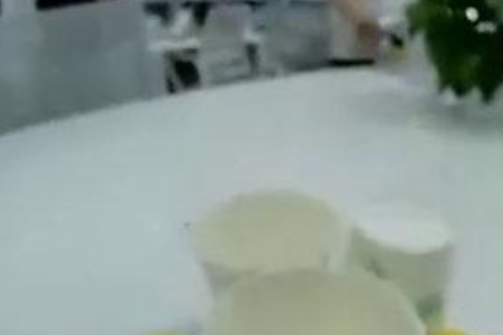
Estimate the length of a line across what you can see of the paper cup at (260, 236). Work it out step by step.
Actual size ≈ 7.1 cm
Endpoints: (198, 254), (336, 216)
Size in the image = sqrt((336 - 198)^2 + (254 - 216)^2) = 143 px
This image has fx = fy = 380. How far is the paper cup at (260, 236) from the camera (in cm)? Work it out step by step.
Depth = focal length * actual size / size in the image = 380 * 7.1 / 143 = 18.9 cm
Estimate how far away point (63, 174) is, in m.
0.449
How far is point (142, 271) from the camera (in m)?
0.277
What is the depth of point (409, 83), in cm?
101.0
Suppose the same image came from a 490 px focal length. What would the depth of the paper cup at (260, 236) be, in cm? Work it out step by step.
Depth = focal length * actual size / size in the image = 490 * 7.1 / 143 = 24.3 cm
